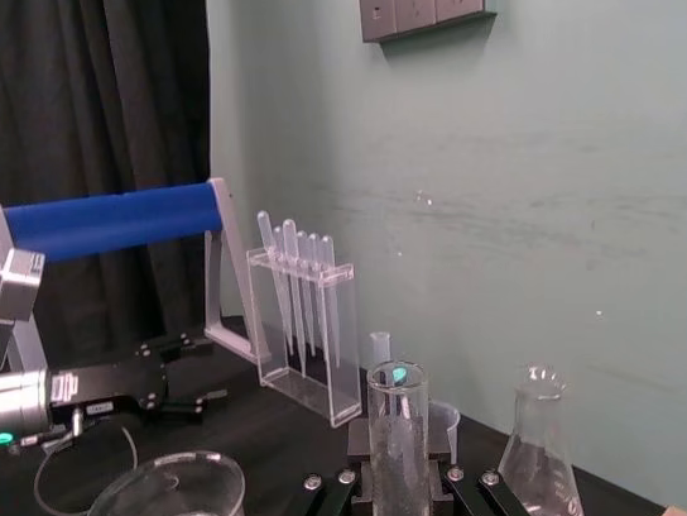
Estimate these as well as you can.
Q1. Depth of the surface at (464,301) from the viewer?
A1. approx. 91.1 cm

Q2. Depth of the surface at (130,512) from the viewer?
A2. approx. 33.9 cm

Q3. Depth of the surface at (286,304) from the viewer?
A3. approx. 68.0 cm

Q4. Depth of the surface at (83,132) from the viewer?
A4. approx. 102.4 cm

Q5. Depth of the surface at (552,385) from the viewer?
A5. approx. 36.4 cm

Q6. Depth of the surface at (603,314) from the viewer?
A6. approx. 70.8 cm

